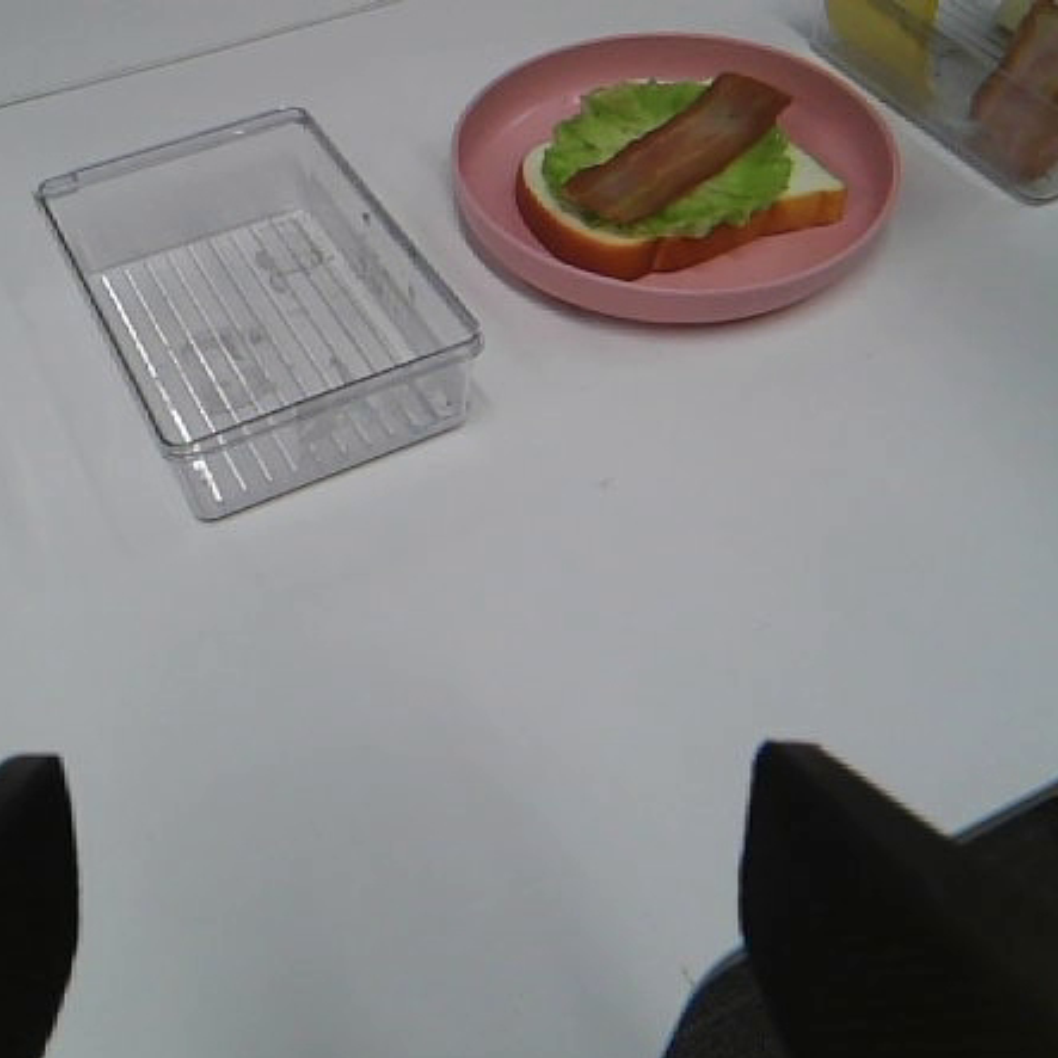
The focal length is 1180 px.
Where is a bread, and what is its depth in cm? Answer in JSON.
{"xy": [815, 197], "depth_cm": 55.0}
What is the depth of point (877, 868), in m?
0.092
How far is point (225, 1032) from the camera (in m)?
0.342
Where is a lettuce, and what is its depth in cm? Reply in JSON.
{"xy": [617, 113], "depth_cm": 58.6}
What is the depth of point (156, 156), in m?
0.546
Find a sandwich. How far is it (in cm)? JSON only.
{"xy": [665, 177], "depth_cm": 54.6}
